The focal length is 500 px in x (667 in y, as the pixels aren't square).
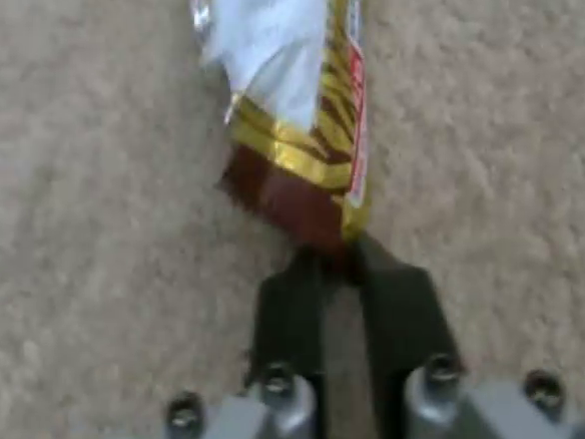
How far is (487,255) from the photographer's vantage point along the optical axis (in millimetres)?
130

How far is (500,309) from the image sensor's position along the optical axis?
0.12 metres

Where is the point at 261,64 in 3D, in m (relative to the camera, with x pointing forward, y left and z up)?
(0.124, 0.008, 0.029)

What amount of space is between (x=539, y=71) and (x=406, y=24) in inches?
1.61

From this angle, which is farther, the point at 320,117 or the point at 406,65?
the point at 406,65

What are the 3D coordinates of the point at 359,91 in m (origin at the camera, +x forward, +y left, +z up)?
(0.135, -0.018, 0.026)

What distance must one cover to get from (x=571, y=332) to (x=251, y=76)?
93mm

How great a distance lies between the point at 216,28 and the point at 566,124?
10.0 centimetres

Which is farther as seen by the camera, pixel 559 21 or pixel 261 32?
pixel 559 21

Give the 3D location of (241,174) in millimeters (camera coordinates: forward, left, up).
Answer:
(122, 12, 8)

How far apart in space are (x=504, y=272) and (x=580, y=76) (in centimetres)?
5.3

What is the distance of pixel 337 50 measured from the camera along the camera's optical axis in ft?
0.42

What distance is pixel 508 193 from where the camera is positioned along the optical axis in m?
0.14

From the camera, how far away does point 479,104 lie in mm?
143

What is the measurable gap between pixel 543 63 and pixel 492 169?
1.24 inches

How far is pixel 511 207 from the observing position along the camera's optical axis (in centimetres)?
13.4

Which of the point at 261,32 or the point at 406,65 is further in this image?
the point at 406,65

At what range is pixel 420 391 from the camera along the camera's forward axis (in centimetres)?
9.0

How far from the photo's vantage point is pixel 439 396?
0.292ft

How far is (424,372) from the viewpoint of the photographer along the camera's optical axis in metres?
0.09

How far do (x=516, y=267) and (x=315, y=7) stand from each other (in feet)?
0.24
